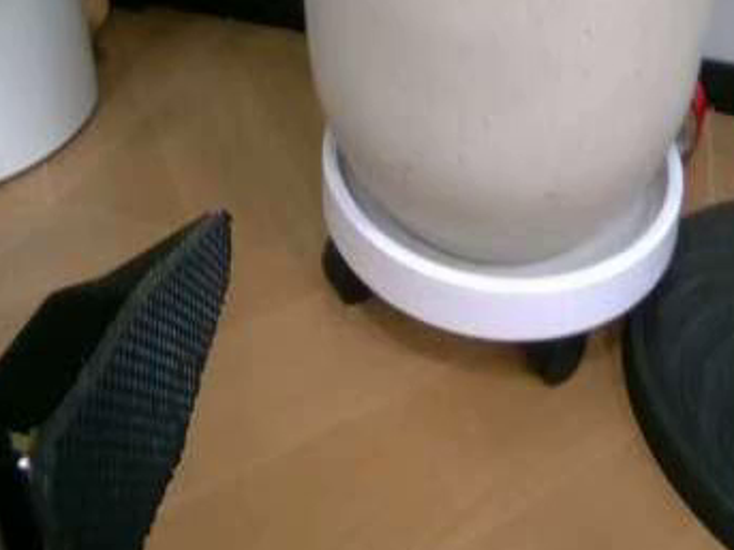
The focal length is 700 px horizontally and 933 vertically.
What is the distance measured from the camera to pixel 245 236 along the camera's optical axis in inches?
33.50

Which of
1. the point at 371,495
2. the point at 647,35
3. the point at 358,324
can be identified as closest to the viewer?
the point at 647,35

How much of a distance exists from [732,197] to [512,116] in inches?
19.36

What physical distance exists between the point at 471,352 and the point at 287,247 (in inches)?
9.82

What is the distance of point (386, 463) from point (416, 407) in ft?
0.189

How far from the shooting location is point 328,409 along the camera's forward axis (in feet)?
2.240

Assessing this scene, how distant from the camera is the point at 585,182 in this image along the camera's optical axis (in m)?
0.568

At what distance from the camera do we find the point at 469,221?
601 millimetres

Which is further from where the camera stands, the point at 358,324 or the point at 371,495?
the point at 358,324

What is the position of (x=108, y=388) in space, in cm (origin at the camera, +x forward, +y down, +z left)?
(8.5, 1.0, 3.0)

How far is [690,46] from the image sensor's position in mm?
546

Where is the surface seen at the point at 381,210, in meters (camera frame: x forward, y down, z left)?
(0.686, -0.048, -0.016)

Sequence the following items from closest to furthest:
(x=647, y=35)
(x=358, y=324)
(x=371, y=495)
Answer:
(x=647, y=35) → (x=371, y=495) → (x=358, y=324)

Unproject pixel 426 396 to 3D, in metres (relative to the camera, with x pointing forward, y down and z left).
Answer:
(0.685, 0.089, -0.060)

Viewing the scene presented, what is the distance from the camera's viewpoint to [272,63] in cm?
113.6

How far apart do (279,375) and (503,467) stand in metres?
0.235

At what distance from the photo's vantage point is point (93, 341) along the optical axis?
0.087m

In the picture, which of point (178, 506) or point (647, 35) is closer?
point (647, 35)

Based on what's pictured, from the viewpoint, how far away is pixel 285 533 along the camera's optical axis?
605 mm

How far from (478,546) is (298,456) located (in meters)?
0.175

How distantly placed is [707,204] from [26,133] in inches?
34.75

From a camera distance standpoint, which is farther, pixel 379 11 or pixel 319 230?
pixel 319 230

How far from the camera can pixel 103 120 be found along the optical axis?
104.1cm
